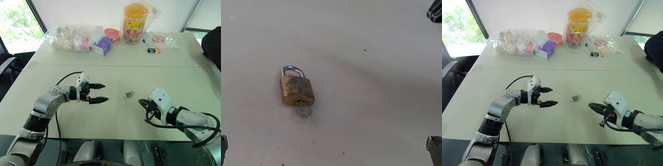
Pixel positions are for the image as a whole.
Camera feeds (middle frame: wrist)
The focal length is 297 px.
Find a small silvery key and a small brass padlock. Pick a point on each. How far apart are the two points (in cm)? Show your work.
Small silvery key: at (304, 110), depth ≈ 21.8 cm
Small brass padlock: at (297, 88), depth ≈ 21.9 cm
Offset in the image plane ≈ 1.6 cm
Depth offset = 21.9 - 21.8 = 0.1 cm
Total distance = √(offset in the image plane² + depth offset²) = √(1.6² + 0.1²) = 1.6 cm
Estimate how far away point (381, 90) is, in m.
0.26
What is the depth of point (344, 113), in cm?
22.7
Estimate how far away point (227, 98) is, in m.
0.21
